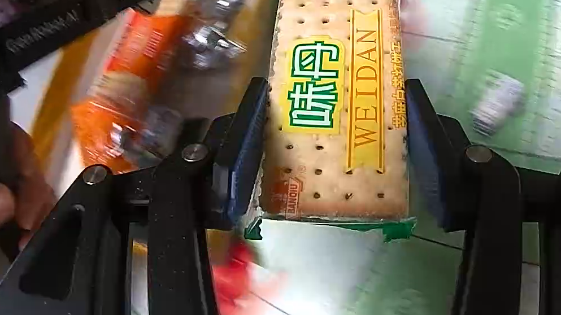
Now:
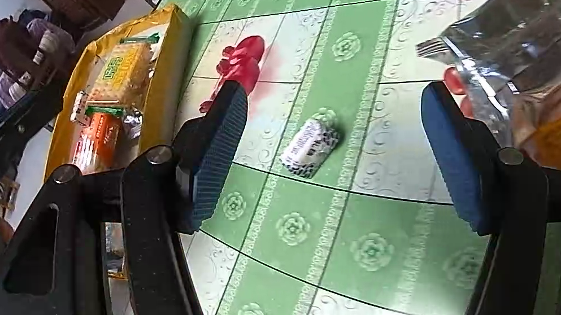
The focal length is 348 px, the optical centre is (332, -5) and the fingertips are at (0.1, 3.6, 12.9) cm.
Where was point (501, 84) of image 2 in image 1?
out of view
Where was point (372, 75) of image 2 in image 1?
[541, 48]
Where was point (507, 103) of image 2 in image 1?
out of view
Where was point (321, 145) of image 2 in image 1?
[503, 106]
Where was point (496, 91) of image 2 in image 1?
out of view
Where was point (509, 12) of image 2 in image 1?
out of view
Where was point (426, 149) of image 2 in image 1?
out of view
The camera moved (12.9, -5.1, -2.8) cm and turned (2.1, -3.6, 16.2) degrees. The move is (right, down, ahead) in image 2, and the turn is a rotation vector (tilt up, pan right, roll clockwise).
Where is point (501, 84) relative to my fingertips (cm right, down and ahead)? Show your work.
Same point in image 1: out of view, so can't triangulate
Depth by eye ~ 13.2 cm
Right of the camera ~ 7.2 cm
Down from the camera ~ 3.8 cm
From the fingertips = (right, down, depth) - fingertips = (7.2, 3.8, 13.2) - (0.1, 3.6, 12.9) = (7.1, 0.2, 0.3) cm
If I closed now, would that point be between the fingertips? no
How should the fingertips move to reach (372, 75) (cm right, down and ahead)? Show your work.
Same point in image 1: (541, 48)
Lens distortion: too large to triangulate
Depth by eye ~ 21.5 cm
Right of the camera ~ 2.5 cm
Down from the camera ~ 5.1 cm
From the fingertips = (right, down, depth) - fingertips = (2.5, 5.1, 21.5) - (0.1, 3.6, 12.9) = (2.4, 1.5, 8.6) cm
If I closed now, would that point be between the fingertips? no
